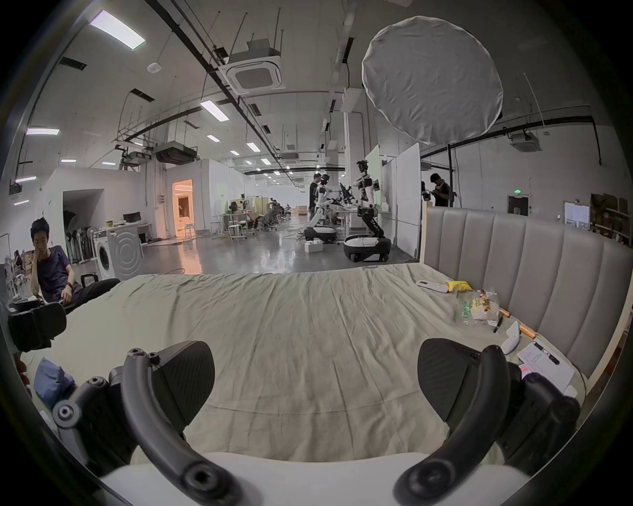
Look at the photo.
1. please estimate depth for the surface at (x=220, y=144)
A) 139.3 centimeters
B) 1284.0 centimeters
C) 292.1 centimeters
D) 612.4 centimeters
D
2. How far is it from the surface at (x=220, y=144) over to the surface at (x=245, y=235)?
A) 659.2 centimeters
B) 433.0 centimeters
B
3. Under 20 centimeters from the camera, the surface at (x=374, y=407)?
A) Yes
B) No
B
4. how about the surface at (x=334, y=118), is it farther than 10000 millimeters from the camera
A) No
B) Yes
A
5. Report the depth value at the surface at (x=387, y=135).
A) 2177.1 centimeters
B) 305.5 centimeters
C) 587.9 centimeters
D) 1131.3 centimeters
C
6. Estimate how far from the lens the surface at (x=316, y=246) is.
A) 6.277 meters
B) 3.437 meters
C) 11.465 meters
B
